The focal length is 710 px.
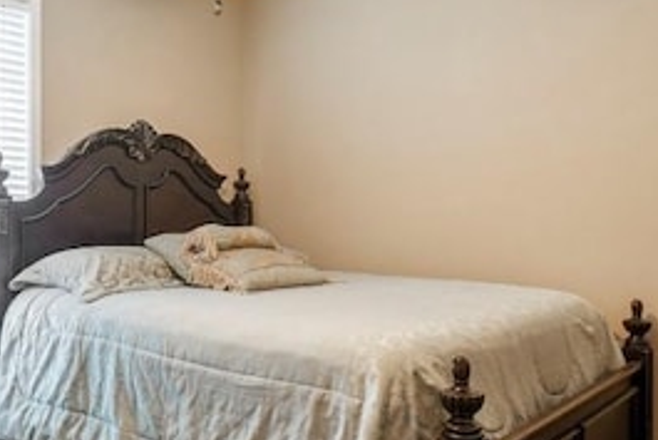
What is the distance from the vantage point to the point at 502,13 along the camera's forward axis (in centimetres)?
368

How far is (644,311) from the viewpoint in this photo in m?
3.27

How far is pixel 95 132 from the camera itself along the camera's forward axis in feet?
12.6

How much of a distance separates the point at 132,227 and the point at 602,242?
7.89 ft

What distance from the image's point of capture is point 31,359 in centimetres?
305

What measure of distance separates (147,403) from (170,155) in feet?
6.48

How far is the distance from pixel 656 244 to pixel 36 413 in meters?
2.81

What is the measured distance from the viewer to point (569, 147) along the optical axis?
3.47 meters

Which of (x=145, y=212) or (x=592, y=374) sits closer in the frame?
(x=592, y=374)

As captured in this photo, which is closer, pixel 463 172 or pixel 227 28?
pixel 463 172

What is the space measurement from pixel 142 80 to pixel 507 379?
2.86 m

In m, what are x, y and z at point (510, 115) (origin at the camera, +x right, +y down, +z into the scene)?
(0.89, -0.52, 3.66)

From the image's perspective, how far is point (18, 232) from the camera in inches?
133

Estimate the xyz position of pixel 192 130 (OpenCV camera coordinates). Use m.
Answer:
(-0.88, -0.57, 4.51)

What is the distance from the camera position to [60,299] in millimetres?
3072

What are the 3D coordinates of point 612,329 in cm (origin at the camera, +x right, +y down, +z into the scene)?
(126, 50, 332)

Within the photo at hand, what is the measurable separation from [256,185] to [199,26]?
1.09m

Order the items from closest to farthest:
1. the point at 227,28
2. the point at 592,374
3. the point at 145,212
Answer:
the point at 592,374 < the point at 145,212 < the point at 227,28

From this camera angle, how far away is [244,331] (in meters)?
2.34

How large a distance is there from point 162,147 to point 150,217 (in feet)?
1.41

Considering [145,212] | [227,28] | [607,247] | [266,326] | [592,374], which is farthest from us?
[227,28]

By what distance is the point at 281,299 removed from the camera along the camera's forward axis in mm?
2897
